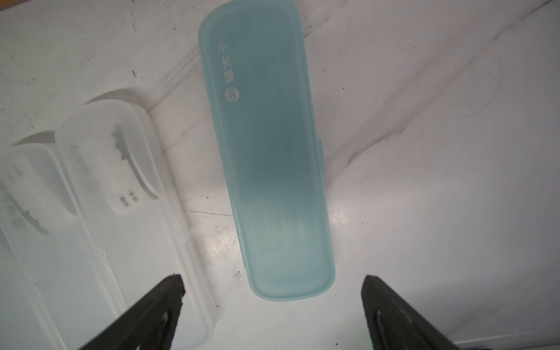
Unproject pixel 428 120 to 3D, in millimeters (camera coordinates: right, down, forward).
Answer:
(121, -40, 154)

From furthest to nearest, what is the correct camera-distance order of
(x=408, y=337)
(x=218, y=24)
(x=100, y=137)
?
(x=100, y=137), (x=218, y=24), (x=408, y=337)

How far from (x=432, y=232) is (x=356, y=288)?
3.12 inches

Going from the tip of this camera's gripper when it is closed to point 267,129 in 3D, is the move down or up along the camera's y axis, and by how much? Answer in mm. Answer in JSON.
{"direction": "up", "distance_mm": 84}

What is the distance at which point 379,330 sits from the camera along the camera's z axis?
8.7cm

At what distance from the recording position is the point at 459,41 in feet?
0.472

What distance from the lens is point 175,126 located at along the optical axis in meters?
0.164

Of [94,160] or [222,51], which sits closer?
[222,51]

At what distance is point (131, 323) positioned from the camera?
0.065 m

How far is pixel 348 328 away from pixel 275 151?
17.1 centimetres

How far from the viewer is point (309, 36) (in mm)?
148

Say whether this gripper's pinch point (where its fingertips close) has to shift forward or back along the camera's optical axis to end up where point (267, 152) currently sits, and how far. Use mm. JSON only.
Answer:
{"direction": "forward", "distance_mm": 63}

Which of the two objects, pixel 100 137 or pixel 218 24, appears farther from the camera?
pixel 100 137

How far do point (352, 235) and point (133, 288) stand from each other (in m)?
0.213

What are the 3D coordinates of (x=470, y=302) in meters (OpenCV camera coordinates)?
(0.176, 0.106, 0.175)

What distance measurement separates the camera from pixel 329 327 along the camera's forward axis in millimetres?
187

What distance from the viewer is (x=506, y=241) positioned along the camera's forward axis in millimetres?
165

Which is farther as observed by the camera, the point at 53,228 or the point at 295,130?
the point at 53,228

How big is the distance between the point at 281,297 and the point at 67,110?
0.797ft

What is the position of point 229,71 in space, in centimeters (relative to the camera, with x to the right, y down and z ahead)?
(-3.4, -7.4, 15.0)

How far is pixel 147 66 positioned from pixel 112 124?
0.055 meters

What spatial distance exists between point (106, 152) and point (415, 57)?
26.1 cm

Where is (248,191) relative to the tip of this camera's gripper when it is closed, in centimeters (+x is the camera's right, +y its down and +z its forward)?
(-2.3, -3.7, 7.2)

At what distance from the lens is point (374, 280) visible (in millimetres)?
94

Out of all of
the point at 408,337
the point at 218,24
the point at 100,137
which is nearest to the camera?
the point at 408,337

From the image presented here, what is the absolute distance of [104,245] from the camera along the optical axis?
18.5 cm

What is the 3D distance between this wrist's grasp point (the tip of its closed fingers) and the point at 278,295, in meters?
0.104
